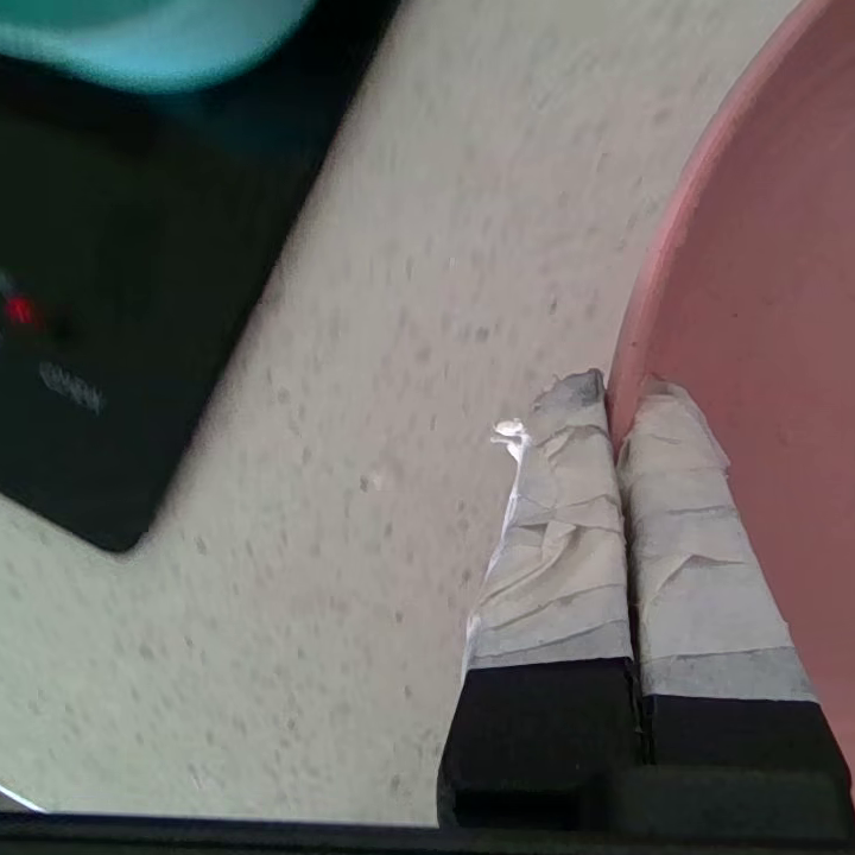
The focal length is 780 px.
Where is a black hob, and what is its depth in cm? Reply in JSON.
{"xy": [30, 221], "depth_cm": 24.1}
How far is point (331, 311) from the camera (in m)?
0.243
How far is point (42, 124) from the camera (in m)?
0.236
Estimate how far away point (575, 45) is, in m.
0.231
